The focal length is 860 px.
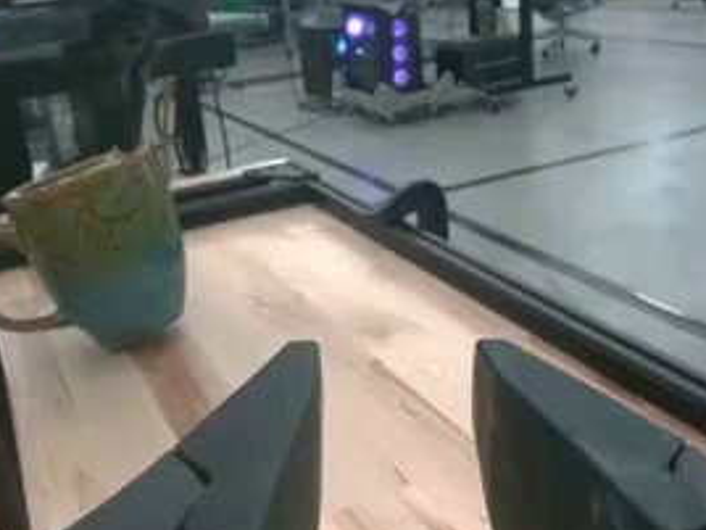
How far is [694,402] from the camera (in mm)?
413

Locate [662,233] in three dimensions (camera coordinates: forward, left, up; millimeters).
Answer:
(2595, -922, 98)

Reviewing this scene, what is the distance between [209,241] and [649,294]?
5.785 ft

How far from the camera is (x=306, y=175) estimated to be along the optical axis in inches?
31.61

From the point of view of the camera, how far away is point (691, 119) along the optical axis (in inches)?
146.76

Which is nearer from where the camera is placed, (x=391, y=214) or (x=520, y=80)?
(x=391, y=214)

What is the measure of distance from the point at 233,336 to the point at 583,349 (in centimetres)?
21.4

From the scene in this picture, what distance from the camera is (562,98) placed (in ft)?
13.969

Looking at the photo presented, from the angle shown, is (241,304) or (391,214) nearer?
(241,304)

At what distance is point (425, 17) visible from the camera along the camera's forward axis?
448.0 cm

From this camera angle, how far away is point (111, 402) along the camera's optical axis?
478mm

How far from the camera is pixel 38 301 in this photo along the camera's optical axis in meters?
0.618

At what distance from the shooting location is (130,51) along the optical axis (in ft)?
1.812

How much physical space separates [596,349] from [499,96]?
3967mm

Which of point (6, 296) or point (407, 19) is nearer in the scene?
point (6, 296)

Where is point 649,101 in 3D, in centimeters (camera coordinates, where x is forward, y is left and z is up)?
(407.5, -140.0, 77.9)

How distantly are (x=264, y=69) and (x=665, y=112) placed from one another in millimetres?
2256

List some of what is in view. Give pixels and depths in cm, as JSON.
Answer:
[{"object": "mug", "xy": [101, 241], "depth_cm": 48.5}]
